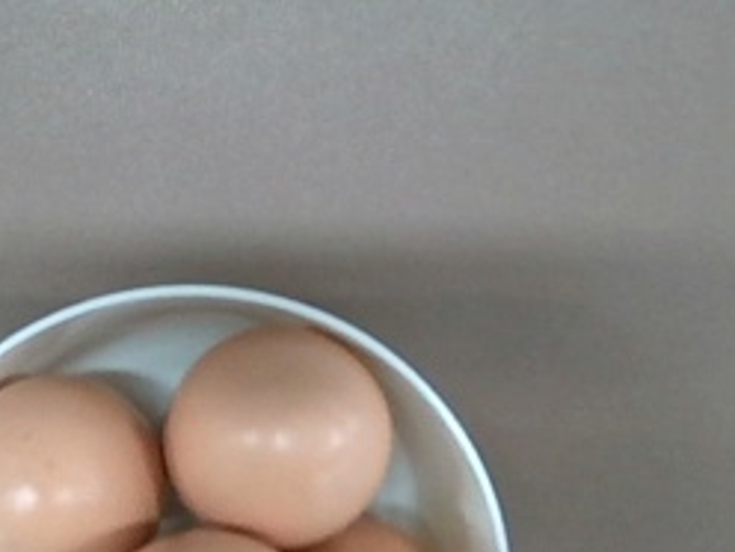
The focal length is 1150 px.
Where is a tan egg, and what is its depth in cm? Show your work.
Location: (283, 419)
Endpoints: (175, 395), (387, 471)
Apparent size = sqrt((387 - 175)^2 + (471 - 395)^2) = 225 px
Real size: about 4.2 cm
Distance = focal length * real size / apparent size = 1150 * 4.2 / 225 = 21.5 cm
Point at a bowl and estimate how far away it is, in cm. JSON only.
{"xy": [137, 339], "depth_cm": 23.4}
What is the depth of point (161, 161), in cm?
24.4
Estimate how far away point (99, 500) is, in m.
0.205
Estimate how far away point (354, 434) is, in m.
0.207
